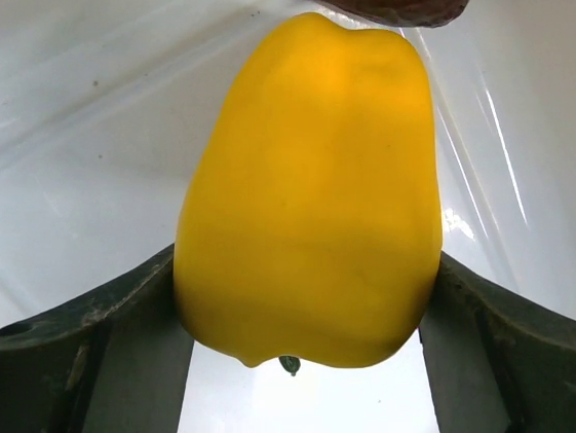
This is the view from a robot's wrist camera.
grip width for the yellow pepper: 0.060 m
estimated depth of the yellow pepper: 0.099 m
